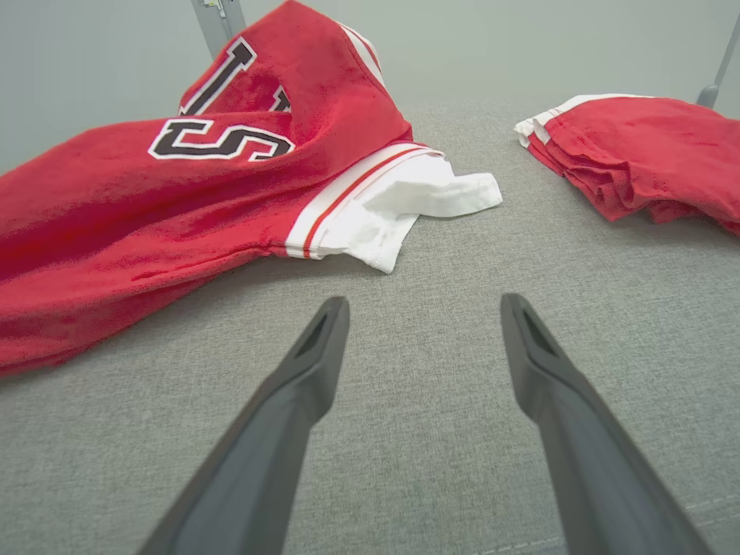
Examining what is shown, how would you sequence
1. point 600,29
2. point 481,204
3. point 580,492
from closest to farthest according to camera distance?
1. point 580,492
2. point 481,204
3. point 600,29

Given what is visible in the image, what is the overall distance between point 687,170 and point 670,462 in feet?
0.530

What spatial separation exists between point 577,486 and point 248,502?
5.3cm

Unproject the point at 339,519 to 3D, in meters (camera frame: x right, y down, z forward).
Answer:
(-0.012, 0.098, 0.155)

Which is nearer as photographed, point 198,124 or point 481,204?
point 198,124

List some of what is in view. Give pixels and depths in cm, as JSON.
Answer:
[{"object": "garment", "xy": [149, 200], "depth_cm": 21.2}]

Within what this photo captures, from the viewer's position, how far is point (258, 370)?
0.198 metres

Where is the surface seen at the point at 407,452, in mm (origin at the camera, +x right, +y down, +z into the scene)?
(16, 76, 165)

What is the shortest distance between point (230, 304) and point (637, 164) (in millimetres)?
247

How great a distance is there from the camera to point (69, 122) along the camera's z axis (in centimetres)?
77.8

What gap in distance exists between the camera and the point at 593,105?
0.279m

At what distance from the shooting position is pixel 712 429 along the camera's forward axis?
150 mm

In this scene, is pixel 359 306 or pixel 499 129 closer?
pixel 359 306

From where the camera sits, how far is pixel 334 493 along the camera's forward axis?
0.527 ft

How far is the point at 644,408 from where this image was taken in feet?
0.523

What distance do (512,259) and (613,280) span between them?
5.8 cm

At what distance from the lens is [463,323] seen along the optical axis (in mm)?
199

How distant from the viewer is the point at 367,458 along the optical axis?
0.546 ft
